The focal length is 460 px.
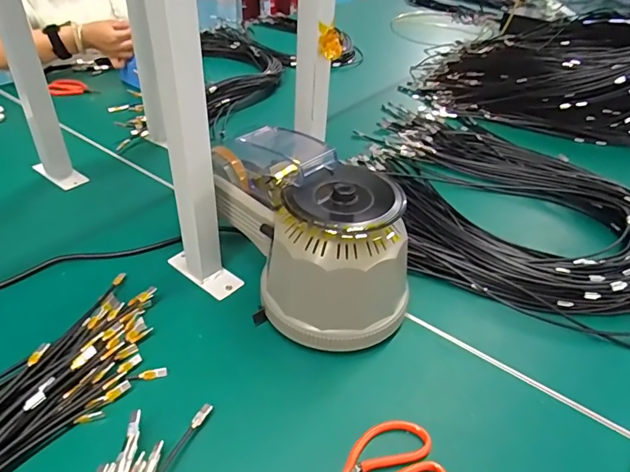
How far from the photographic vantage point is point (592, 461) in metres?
0.41

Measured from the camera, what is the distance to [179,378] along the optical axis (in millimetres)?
436

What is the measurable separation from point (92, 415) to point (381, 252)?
0.975 feet

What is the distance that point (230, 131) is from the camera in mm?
898

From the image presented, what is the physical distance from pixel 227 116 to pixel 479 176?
19.52 inches

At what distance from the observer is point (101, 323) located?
45.3cm

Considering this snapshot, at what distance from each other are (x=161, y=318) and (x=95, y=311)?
0.07 meters

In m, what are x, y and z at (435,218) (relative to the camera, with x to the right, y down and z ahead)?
(0.167, -0.024, 0.634)

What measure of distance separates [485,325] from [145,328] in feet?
1.23

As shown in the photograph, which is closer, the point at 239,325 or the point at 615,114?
the point at 239,325

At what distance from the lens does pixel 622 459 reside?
40.9 cm

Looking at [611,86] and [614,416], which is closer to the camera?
[614,416]

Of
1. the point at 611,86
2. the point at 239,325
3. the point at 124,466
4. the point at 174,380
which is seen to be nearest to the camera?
the point at 124,466

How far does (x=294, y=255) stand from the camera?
1.402 feet

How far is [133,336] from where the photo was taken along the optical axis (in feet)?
1.53

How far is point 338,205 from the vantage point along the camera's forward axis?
17.36 inches

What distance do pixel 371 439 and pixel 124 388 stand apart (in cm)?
22.9

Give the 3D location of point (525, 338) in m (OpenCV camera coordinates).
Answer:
(0.238, 0.116, 0.518)

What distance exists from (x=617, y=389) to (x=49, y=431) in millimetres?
562

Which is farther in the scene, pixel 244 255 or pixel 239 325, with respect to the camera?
pixel 244 255

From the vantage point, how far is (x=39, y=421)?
0.39 meters

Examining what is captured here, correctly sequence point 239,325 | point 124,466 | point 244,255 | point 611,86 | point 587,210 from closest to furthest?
point 124,466
point 239,325
point 244,255
point 587,210
point 611,86

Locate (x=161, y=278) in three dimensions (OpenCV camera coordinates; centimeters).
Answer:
(-18.2, 5.0, 54.4)
